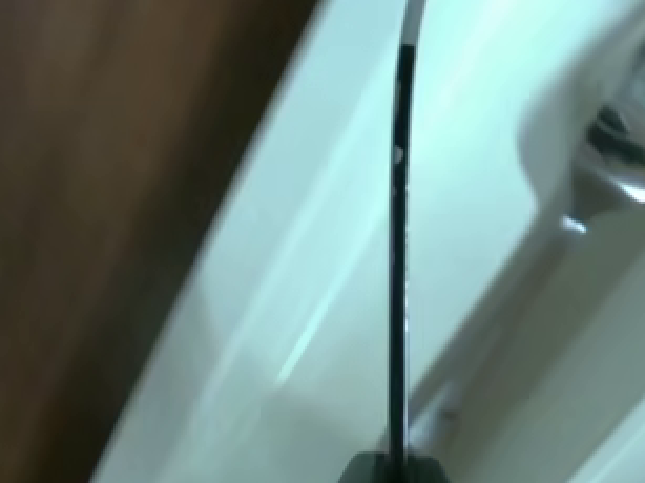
[request] camera distance: the spot at x=419, y=286 less than the spot at x=618, y=118? Answer yes or no.
[reply] No
[request] I need the actual distance from the spot at x=297, y=288 to the spot at x=618, y=118, not the on-screen one.
[reply] About 11.1 cm
[request] distance camera the spot at x=349, y=93
[reply] About 16.3 cm
[request] quick q: the spot at x=305, y=337 farther from cam than the spot at x=614, y=3? Answer yes or no.
[reply] Yes
[request] Depth reading at the spot at x=297, y=288?
[reply] About 22.4 cm
[request] Check whether the distance from the camera to the spot at x=301, y=248 exceeds 9.5 cm. Answer yes or no.
[reply] Yes
